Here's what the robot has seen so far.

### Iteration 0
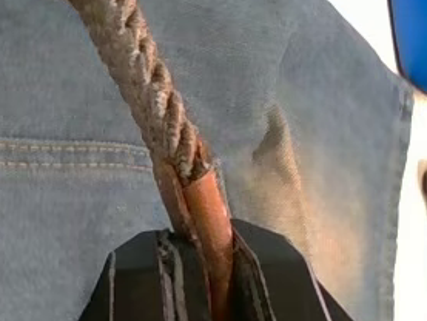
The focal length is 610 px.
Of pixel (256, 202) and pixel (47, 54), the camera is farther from pixel (256, 202).
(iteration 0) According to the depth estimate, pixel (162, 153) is 84 mm from the camera.

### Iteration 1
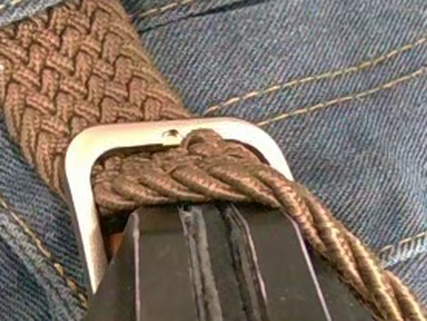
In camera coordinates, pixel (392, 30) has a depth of 138 mm.

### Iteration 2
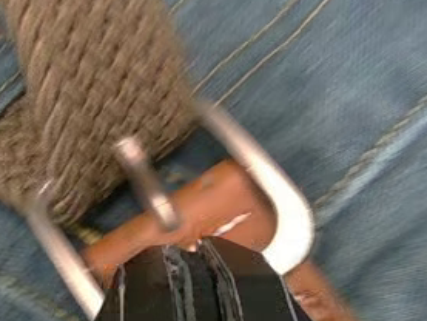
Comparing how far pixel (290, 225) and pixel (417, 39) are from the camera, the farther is pixel (417, 39).
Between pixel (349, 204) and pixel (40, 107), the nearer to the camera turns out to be pixel (40, 107).

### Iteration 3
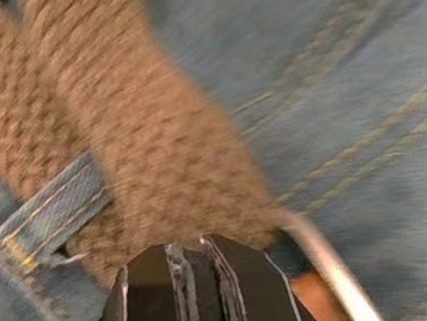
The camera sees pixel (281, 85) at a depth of 168 mm.
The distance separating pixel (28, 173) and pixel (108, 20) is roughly 38 mm.
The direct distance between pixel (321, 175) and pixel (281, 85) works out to 32 mm.

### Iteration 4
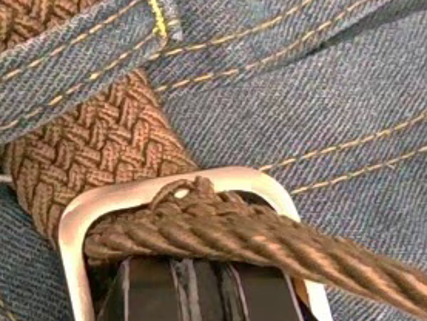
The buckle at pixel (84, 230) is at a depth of 85 mm.
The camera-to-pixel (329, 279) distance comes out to 74 mm.

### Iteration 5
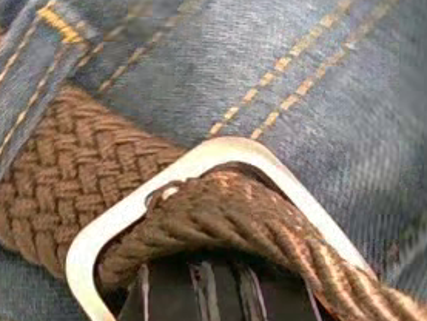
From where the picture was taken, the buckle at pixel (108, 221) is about 87 mm away.
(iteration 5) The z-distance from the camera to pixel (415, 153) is 116 mm.
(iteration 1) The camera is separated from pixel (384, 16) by 139 mm.
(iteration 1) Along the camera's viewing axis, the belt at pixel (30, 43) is 101 mm out.
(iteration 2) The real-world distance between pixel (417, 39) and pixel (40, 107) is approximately 84 mm.
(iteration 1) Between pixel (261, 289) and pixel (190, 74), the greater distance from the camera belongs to pixel (190, 74).
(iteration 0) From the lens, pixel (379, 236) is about 404 mm away.
